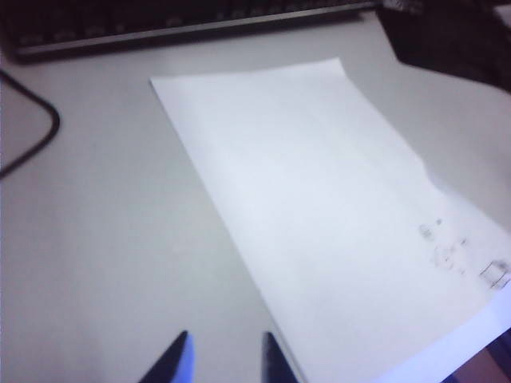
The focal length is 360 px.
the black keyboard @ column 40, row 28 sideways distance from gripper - 16 centimetres to the left
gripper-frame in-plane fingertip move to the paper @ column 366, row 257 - 8 centimetres to the right, 9 centimetres down
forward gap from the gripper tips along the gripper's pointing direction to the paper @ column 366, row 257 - 14 centimetres
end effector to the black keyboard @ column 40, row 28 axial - 23 centimetres
